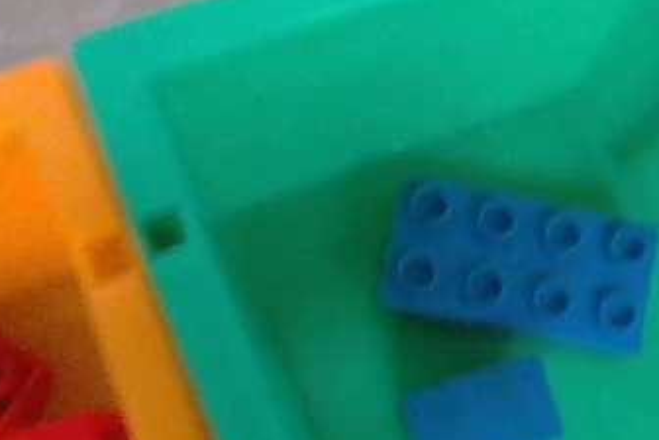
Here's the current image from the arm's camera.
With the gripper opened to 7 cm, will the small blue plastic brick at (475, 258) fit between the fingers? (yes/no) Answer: Yes
